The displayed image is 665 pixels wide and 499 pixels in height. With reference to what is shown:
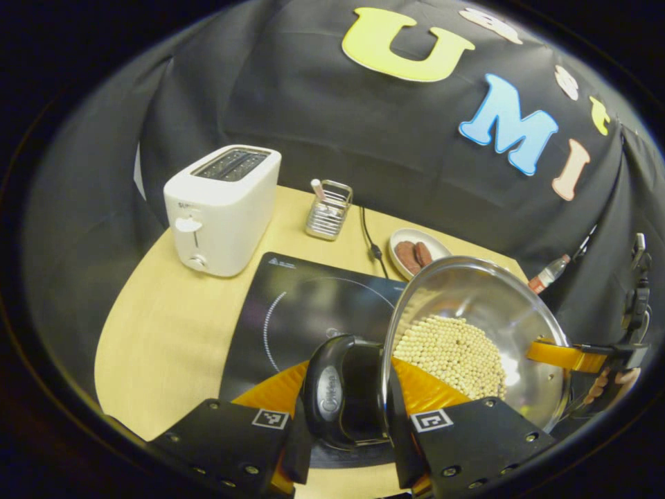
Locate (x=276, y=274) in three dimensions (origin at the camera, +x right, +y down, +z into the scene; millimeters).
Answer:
(-92, 46, 348)

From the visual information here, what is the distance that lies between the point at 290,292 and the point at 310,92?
54.9 centimetres

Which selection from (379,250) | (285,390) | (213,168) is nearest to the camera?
(285,390)

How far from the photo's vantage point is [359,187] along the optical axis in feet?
2.151

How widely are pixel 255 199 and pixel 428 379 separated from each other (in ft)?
1.116

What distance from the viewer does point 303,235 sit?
1.684ft

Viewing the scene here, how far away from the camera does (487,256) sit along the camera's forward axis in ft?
2.358

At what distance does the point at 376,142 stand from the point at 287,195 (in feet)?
1.023

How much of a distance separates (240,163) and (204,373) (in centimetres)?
39.3

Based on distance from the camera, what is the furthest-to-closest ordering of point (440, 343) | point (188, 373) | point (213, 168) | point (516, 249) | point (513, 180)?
point (516, 249) > point (513, 180) > point (213, 168) > point (188, 373) > point (440, 343)

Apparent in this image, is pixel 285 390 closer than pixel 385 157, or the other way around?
pixel 285 390

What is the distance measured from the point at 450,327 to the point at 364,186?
54.7 cm

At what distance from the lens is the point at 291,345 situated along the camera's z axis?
0.853 feet

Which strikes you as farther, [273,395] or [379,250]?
[379,250]

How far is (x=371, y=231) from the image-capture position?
1.988 ft

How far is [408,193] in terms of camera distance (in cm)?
65.8

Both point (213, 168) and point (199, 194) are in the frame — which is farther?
point (213, 168)

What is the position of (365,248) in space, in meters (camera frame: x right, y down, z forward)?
(0.081, -0.003, 0.541)

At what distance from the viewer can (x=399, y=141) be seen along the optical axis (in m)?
0.537

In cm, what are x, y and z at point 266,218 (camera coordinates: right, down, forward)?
(-14.3, -7.5, 45.8)

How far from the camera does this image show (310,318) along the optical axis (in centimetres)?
30.2

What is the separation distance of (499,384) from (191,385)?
0.405m

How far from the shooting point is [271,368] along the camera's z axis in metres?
0.226
